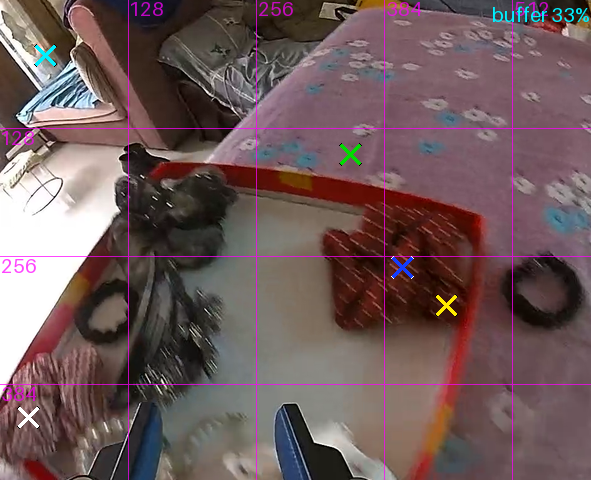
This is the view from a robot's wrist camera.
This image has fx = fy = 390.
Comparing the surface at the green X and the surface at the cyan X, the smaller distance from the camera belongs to the surface at the green X.
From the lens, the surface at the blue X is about 20.7 cm away.
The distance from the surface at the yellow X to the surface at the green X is 17.8 cm.
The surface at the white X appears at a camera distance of 17.5 cm.
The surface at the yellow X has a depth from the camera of 20.1 cm.
